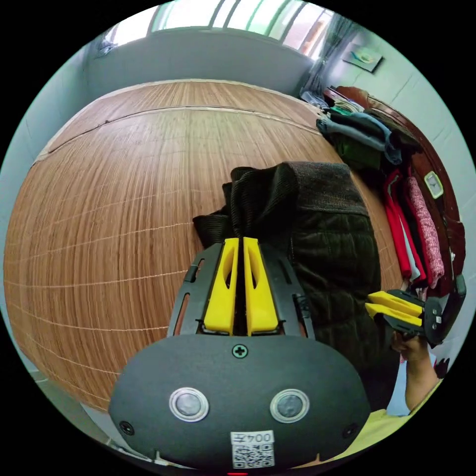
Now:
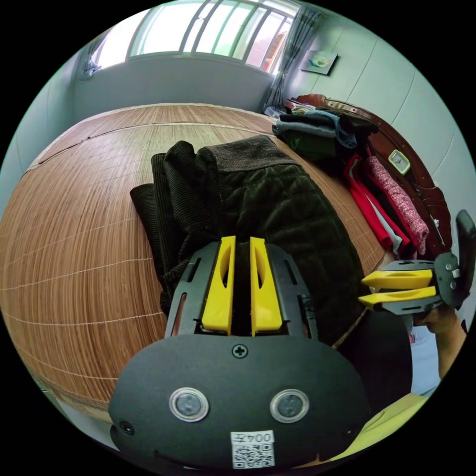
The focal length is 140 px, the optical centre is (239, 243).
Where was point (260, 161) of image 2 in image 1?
[332, 205]
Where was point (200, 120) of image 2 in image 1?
[242, 106]
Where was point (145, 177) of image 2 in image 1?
[196, 199]
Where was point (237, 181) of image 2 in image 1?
[313, 236]
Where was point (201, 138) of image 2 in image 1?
[250, 134]
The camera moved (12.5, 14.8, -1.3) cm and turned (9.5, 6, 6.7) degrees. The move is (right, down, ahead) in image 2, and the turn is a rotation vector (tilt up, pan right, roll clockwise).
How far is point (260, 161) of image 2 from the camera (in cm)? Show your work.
Same point in image 1: (332, 205)
Lens distortion: too large to triangulate
Depth ≈ 32.6 cm
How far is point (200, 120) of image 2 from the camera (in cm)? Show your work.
Same point in image 1: (242, 106)
Lens distortion: too large to triangulate
Depth ≈ 71.5 cm
